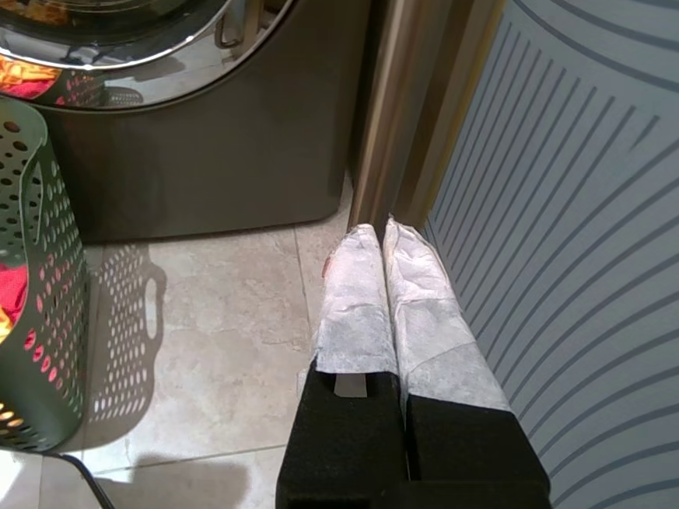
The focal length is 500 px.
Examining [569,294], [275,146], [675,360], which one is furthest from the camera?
[275,146]

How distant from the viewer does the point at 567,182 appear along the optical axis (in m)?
0.231

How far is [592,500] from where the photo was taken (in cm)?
23.0

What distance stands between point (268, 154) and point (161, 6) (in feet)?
0.834

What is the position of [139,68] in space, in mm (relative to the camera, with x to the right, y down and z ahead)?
(-244, -227, 614)

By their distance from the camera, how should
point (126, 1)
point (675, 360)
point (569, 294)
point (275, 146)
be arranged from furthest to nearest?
1. point (275, 146)
2. point (126, 1)
3. point (569, 294)
4. point (675, 360)

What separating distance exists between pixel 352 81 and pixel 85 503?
2.207 ft

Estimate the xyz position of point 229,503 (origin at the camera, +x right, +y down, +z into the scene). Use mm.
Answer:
(-147, 331, 664)

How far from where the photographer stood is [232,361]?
0.785 meters

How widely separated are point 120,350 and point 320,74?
511mm

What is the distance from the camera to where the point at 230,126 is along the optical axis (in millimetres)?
722

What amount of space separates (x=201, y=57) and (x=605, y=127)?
53.5 cm

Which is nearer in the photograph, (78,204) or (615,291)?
(615,291)

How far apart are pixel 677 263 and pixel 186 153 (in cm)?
68.4

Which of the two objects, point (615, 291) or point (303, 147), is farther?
point (303, 147)

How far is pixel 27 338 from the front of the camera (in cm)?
51.7

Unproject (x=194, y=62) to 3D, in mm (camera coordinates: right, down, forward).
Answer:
(-180, -238, 622)

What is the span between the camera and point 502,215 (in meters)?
0.292

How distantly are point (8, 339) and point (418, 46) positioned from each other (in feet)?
1.566

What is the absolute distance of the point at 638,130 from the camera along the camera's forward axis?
7.34 inches

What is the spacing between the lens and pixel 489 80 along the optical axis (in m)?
0.295

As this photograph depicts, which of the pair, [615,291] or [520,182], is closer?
[615,291]

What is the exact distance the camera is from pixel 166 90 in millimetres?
644
